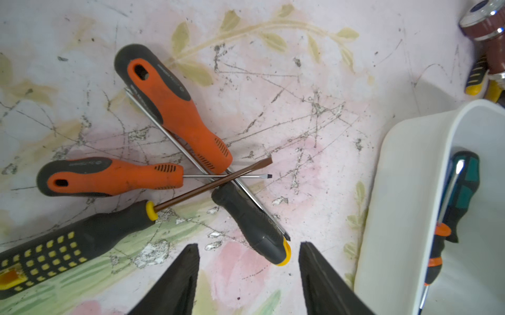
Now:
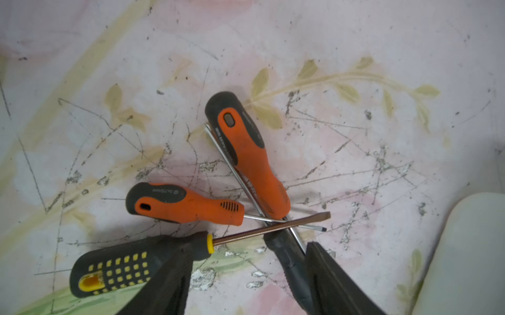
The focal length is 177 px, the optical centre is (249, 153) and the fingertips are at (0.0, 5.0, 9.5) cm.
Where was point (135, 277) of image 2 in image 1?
[64, 260]
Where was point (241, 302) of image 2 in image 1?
[202, 266]
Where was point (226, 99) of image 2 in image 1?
[134, 50]
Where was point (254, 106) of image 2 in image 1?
[178, 64]
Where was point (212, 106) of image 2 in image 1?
[120, 61]
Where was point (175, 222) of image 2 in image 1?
[105, 194]
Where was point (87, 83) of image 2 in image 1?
out of view
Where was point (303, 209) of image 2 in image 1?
[248, 162]
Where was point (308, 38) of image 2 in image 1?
out of view
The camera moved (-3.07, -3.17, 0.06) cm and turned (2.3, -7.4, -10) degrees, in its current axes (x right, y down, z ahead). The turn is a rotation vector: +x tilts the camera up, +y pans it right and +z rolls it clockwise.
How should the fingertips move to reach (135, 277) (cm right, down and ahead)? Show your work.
Match in image 1: (64, 260)
Lens distortion: small
With the camera's turn undone = (64, 260) rotated by (-2.3, 7.4, 10) degrees = (89, 227)
Disparity in y = 227 - 277 = -50 px
Pixels from centre = 227 - 153 = 74 px
Depth = (focal length * move down - pixels from centre * move ahead) / disparity = (177 * (-3.17) - 74 * 0.06) / (-50) = (-561.09 - 4.44) / (-50) = -565.53 / (-50) = 11.3 cm
Right of the camera: about -7.3 cm
Down from the camera: about 7.4 cm
From the fingertips = (right, down, depth) - fingertips = (-7.3, 7.4, 11.3) - (0.0, 5.0, 9.5) = (-7.3, 2.4, 1.8) cm
Between the fingers? no
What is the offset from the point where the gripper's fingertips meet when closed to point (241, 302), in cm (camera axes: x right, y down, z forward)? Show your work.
Match in image 1: (202, 266)
Lens distortion: small
With the camera's turn undone = (202, 266) rotated by (-2.3, 7.4, 10) degrees = (206, 264)
Disparity in y = 264 - 302 = -38 px
Pixels from centre = 264 - 153 = 111 px
Depth = (focal length * move down - pixels from centre * move ahead) / disparity = (177 * (-3.17) - 111 * 0.06) / (-38) = (-561.09 - 6.66) / (-38) = -567.75 / (-38) = 14.9 cm
Right of the camera: about -0.6 cm
Down from the camera: about 11.8 cm
From the fingertips = (right, down, depth) - fingertips = (-0.6, 11.8, 14.9) - (0.0, 5.0, 9.5) = (-0.6, 6.8, 5.4) cm
Between the fingers? no
